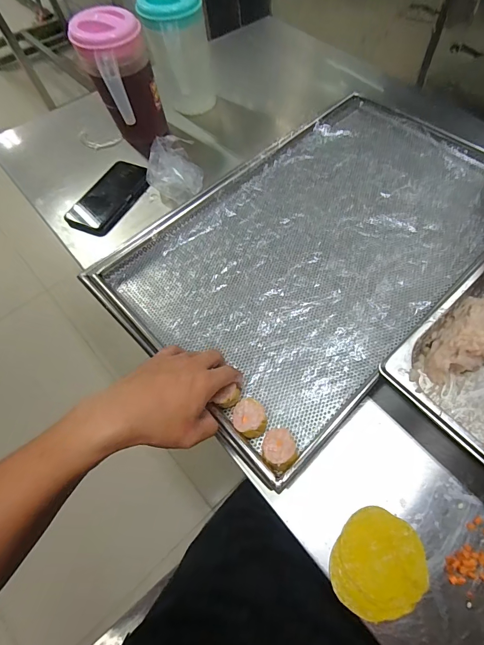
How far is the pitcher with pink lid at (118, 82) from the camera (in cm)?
62.2
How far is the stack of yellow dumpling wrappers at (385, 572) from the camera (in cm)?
35.2
